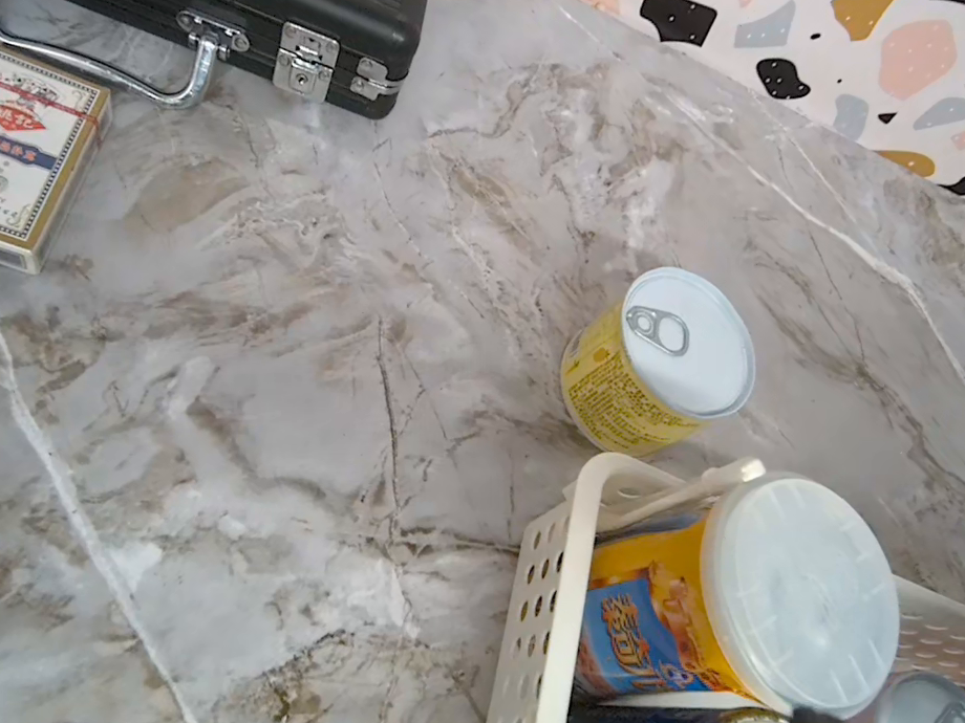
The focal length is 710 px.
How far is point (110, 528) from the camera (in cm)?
28.0
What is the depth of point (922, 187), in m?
0.567
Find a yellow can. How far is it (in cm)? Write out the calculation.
Pixel: (662, 365)
Edge pixels: (567, 405), (740, 317)
Span in pixels = sqrt((740 - 567)^2 + (405 - 317)^2) = 194 px
True span: about 9.5 cm
Depth = focal length * true span / span in pixels = 710 * 9.5 / 194 = 34.8 cm
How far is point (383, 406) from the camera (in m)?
0.339
